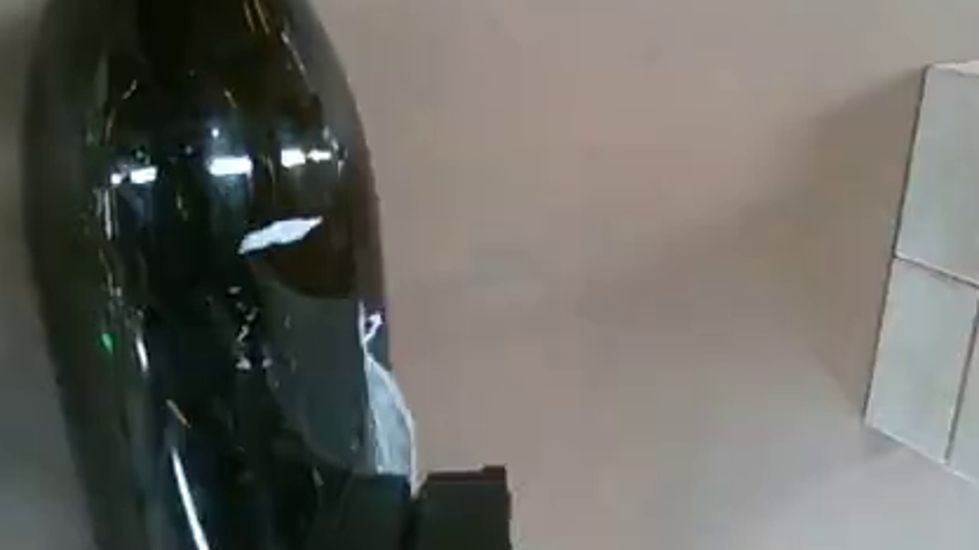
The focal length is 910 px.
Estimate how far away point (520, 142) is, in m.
0.325
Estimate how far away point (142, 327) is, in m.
0.202
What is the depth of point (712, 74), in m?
0.364
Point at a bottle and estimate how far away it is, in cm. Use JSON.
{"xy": [198, 184], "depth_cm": 19.6}
